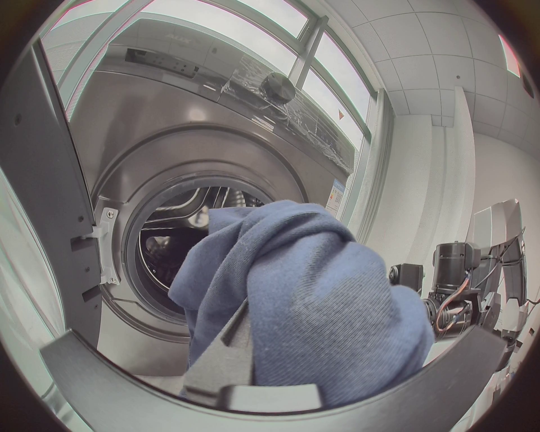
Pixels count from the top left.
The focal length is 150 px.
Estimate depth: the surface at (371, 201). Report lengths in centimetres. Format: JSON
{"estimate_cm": 174.3}

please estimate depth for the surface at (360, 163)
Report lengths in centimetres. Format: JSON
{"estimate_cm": 179.4}

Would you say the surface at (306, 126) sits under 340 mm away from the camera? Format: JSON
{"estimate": true}

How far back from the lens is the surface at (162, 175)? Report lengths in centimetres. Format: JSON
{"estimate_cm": 16.9}

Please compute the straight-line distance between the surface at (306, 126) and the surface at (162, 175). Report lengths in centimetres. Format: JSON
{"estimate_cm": 25.8}

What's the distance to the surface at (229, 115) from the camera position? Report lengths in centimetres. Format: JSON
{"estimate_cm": 18.3}

